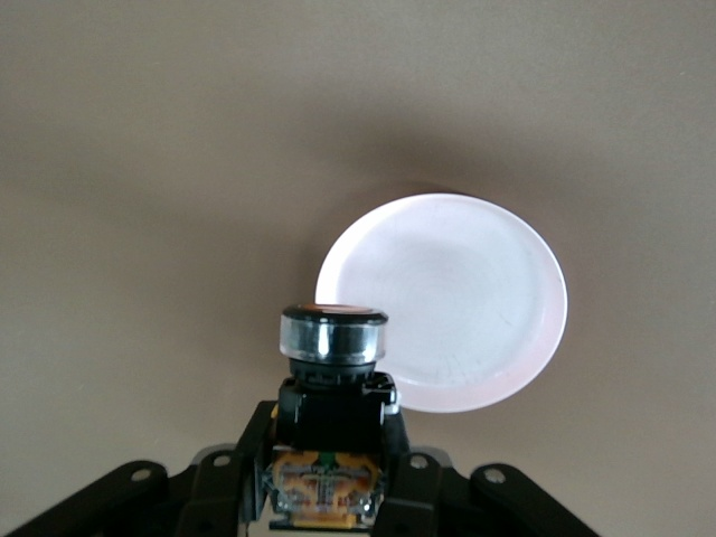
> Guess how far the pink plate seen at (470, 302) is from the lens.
332 millimetres.
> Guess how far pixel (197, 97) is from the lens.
307 millimetres.
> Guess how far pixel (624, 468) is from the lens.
379 millimetres.
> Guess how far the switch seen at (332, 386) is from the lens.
141 millimetres.
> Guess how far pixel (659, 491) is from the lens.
384 millimetres.
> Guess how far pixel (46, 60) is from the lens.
313 millimetres.
